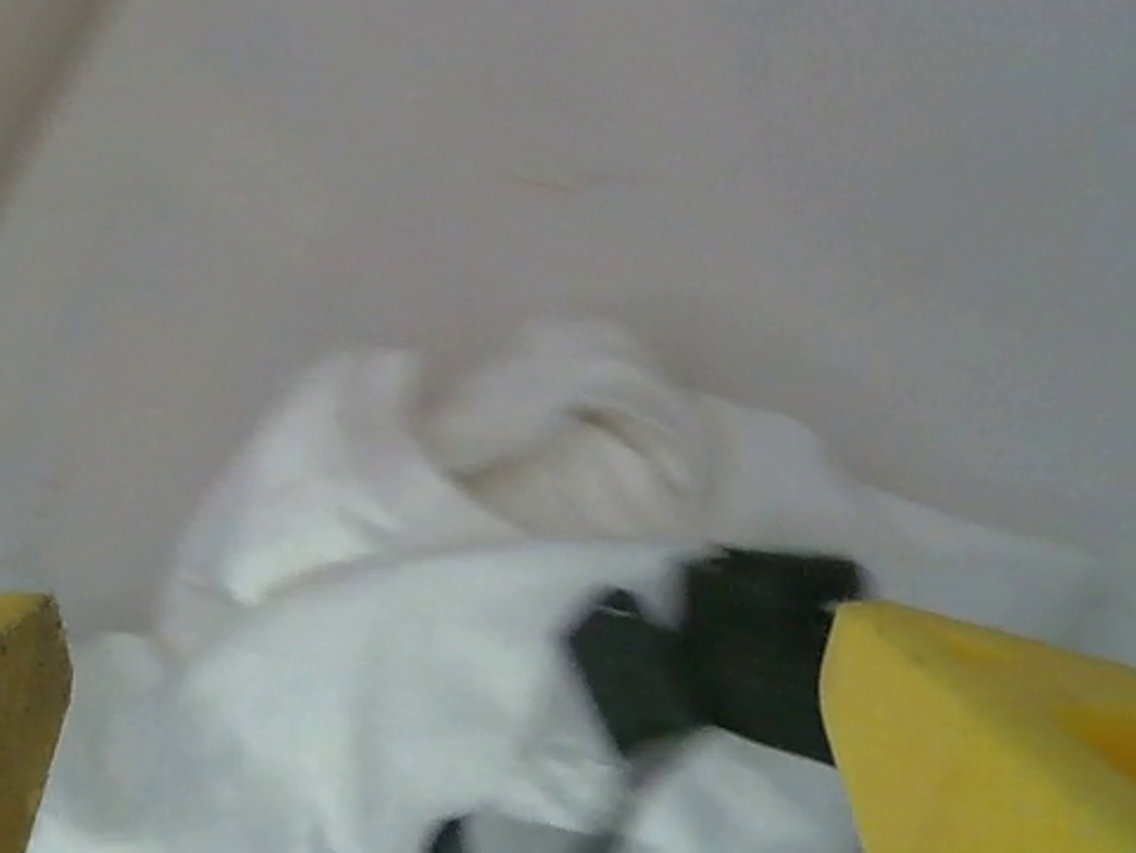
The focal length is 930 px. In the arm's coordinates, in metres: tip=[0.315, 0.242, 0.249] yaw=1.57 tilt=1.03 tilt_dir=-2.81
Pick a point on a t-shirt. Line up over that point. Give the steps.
T-shirt: at (390, 691)
Where the gripper would land: (760, 725)
Gap right in the image ≈ -0.114 m
Gap up in the image ≈ 0.014 m
Image right, in the arm's axes = (cos(yaw), sin(yaw)) = (cos(1.57), sin(1.57)) = (0.001, 1.000)
Image up, in the arm's axes = (-sin(yaw), cos(yaw)) = (-1.000, 0.001)
Move = gap right × image right + gap up × image up = -0.114 × (0.001, 1.000) + 0.014 × (-1.000, 0.001) = (-0.014, -0.114) m
New position = tip + move = (0.315, 0.242) + (-0.014, -0.114) = (0.301, 0.128) m
Length of the move = √((-0.014)² + (-0.114)²) = 0.115 m
Lined up to begin with (within 0.02 m)? 0.115 ≥ 0.02, so no
